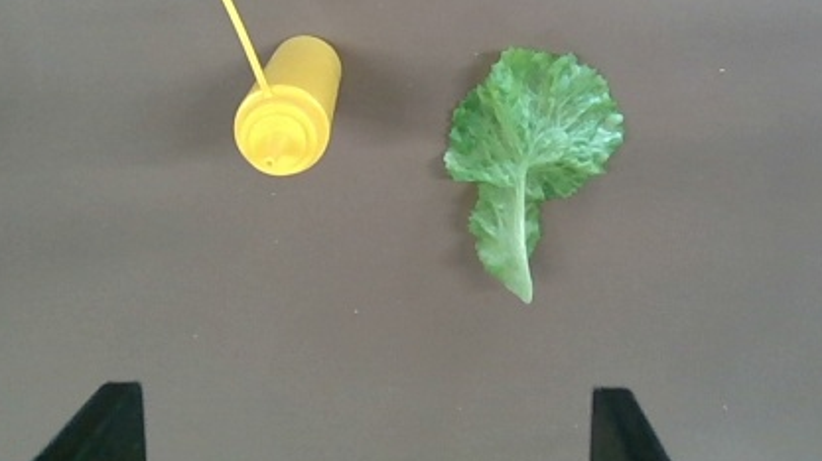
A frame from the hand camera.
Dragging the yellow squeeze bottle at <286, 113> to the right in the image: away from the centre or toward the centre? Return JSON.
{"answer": "toward the centre"}

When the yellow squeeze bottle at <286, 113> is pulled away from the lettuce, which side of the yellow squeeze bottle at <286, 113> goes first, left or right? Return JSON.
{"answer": "left"}

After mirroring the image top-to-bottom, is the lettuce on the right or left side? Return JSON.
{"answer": "right"}

